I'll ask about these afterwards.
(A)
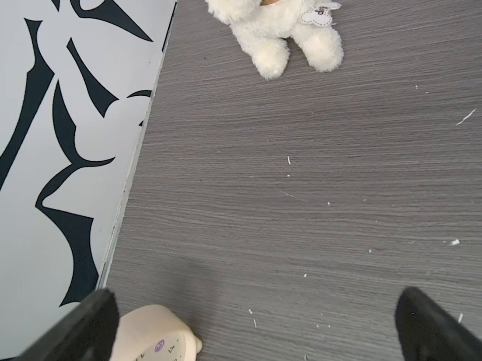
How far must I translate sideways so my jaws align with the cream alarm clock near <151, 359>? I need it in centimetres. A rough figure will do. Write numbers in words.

Left: nine centimetres

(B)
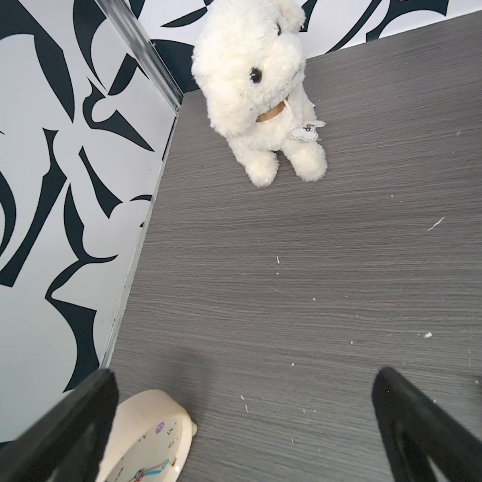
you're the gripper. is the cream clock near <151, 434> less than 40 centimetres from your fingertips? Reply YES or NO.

YES

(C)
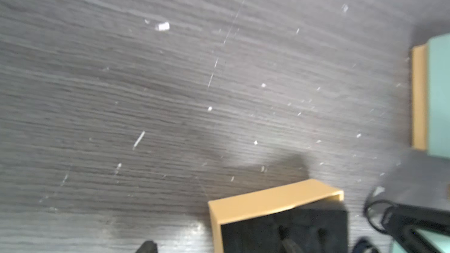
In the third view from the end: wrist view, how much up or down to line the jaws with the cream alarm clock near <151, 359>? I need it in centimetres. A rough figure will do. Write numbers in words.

Down: nineteen centimetres

